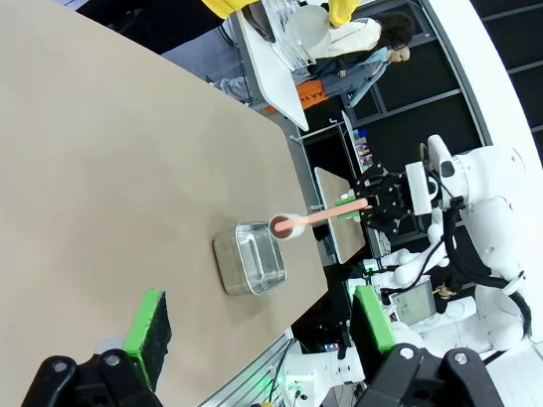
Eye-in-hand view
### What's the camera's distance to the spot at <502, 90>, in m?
Around 3.53 m

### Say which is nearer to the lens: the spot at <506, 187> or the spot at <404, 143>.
The spot at <506, 187>

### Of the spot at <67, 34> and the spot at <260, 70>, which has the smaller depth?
The spot at <67, 34>

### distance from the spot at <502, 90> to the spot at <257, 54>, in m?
Around 3.68 m

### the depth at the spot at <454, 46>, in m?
Around 3.66 m

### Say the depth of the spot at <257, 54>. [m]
Around 1.28 m

